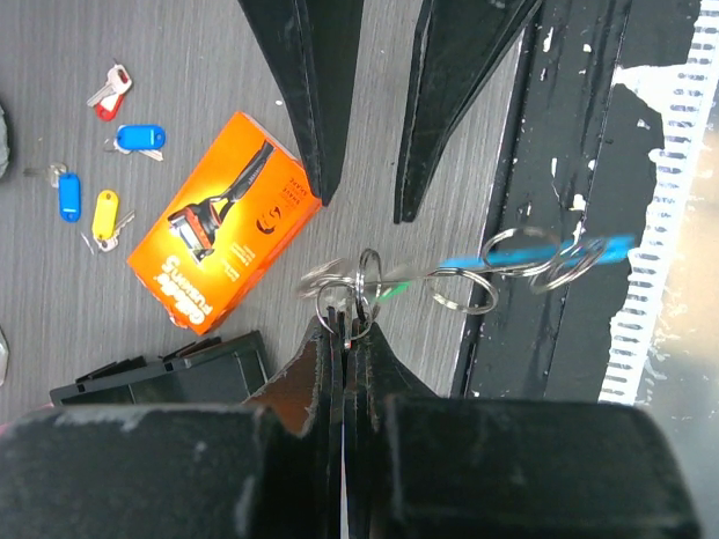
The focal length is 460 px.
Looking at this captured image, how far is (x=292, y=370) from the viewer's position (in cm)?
9.6

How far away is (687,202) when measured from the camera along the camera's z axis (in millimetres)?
334

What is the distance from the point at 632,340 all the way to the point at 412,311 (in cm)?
17.3

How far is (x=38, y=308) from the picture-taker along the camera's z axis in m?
0.468

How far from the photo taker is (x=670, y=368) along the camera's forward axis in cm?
34.9

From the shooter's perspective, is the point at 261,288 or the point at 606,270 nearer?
the point at 606,270

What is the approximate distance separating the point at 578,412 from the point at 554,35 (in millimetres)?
380

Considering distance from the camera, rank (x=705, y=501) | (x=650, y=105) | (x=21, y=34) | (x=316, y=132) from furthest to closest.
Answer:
(x=21, y=34)
(x=705, y=501)
(x=650, y=105)
(x=316, y=132)

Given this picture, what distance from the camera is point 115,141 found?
42.2 cm

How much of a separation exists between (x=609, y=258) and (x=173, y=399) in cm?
41.3

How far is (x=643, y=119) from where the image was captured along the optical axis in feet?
1.088

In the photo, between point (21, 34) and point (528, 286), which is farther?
point (21, 34)

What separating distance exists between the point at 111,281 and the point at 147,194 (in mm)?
96

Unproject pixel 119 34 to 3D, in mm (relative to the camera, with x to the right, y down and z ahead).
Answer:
(-220, -216, 411)

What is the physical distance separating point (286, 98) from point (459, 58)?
0.148ft

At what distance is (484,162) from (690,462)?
286 millimetres

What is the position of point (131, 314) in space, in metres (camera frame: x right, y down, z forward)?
(-0.225, 0.044, 0.445)

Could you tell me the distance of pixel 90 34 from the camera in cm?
41.7

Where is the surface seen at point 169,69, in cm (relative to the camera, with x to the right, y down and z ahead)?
(-17.1, -18.0, 40.5)

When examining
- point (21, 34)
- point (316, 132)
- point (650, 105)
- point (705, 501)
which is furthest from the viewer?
point (21, 34)

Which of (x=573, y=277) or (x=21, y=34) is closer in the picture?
(x=573, y=277)

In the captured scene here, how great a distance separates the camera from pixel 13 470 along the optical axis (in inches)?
1.23

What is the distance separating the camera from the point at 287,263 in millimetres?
405
